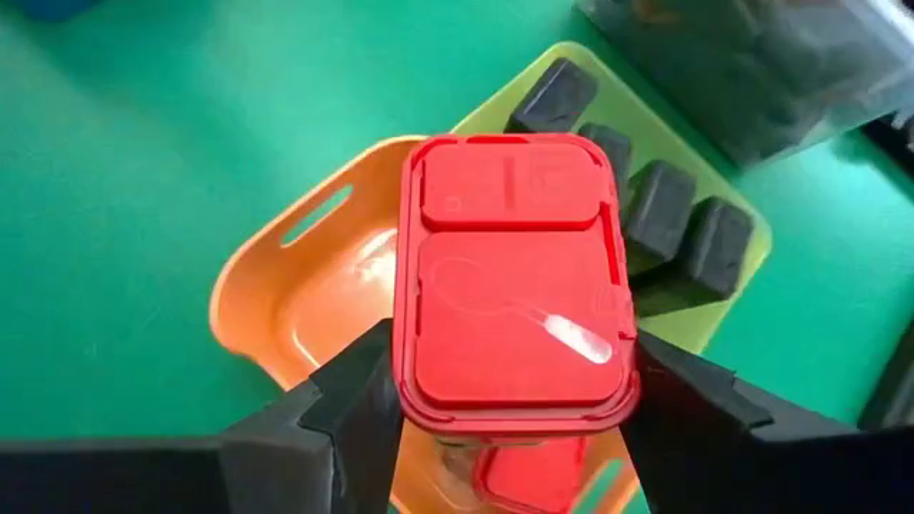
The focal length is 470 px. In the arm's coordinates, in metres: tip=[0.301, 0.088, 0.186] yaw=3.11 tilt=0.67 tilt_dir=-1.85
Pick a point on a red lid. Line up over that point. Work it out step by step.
Red lid: at (514, 279)
Going straight down, the gripper lands at: (508, 337)
Offset right in the image ≈ -0.005 m
Offset up in the image ≈ 0.008 m
Image right, in the arm's axes = (cos(yaw), sin(yaw)) = (cos(3.11), sin(3.11)) = (-1.000, 0.032)
Image up, in the arm's axes = (-sin(yaw), cos(yaw)) = (-0.032, -1.000)
Move = offset right * image right + offset up * image up = -0.005 * (-1.000, 0.032) + 0.008 * (-0.032, -1.000) = (0.005, -0.008) m
New position = tip + move = (0.301, 0.088) + (0.005, -0.008) = (0.306, 0.080) m
Length of the move = sqrt(0.005^2 + (-0.008)^2) = 0.009 m
Lined up before moving (within 0.02 m)? 0.009 < 0.02, so yes
